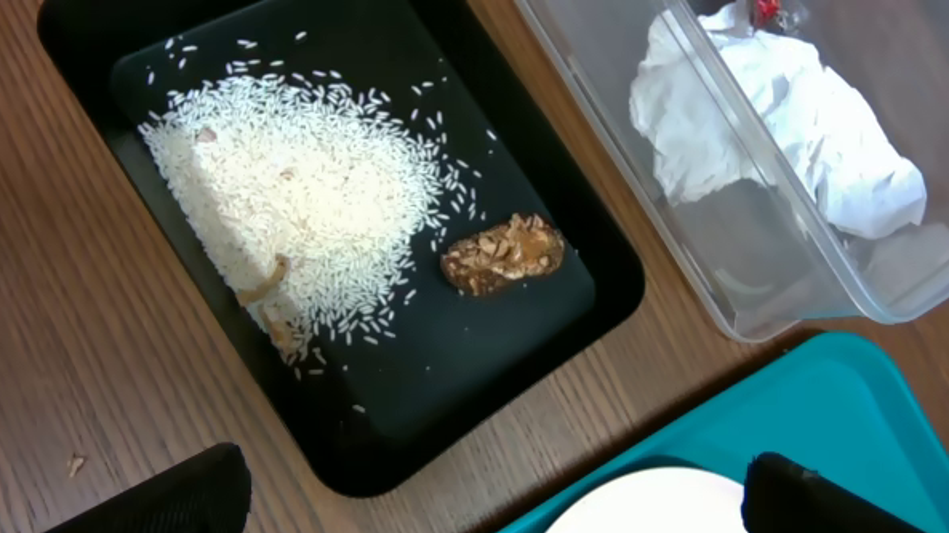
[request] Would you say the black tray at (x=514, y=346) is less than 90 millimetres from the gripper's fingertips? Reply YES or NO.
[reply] NO
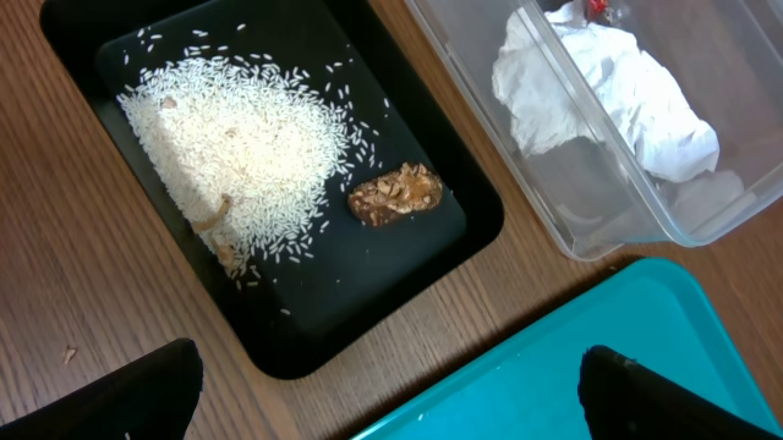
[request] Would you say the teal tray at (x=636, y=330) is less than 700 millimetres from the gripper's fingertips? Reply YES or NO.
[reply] YES
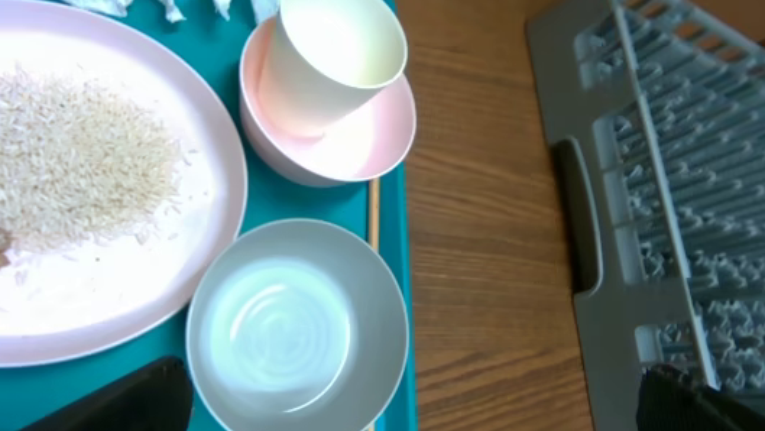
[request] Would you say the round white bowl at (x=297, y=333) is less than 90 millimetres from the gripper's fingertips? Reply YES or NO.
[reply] NO
